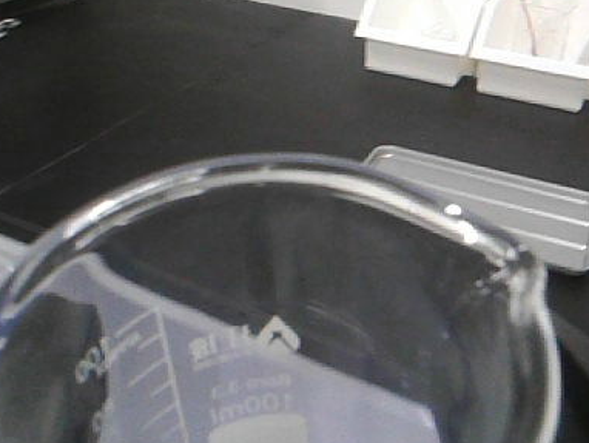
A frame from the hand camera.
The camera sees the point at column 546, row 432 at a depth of 9 cm.
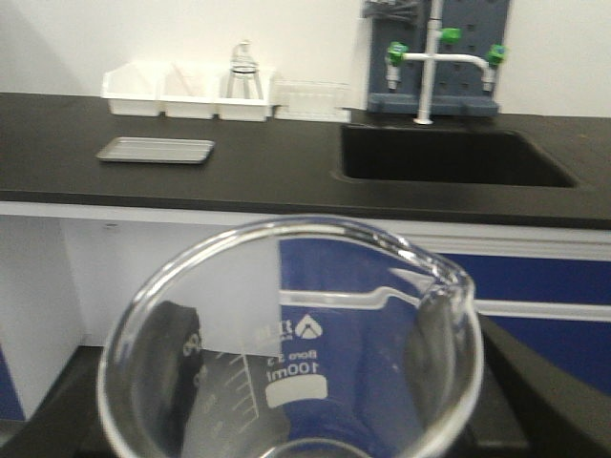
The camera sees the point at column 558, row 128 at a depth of 138 cm.
